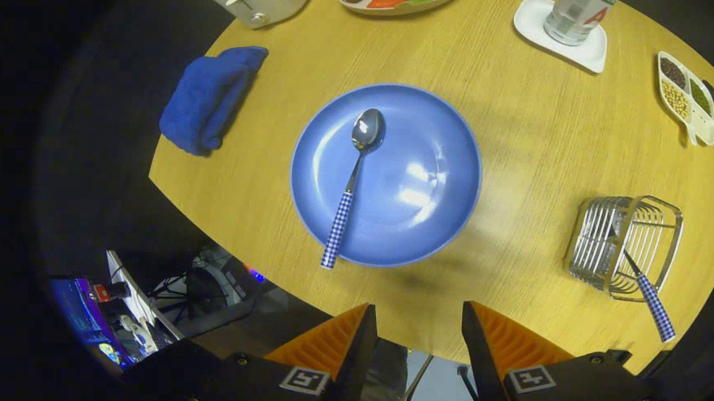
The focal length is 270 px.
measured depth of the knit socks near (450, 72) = knit socks not visible
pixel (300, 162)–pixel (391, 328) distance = 9.8 inches
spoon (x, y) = (352, 181)
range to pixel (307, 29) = 13.6 inches
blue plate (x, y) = (429, 145)
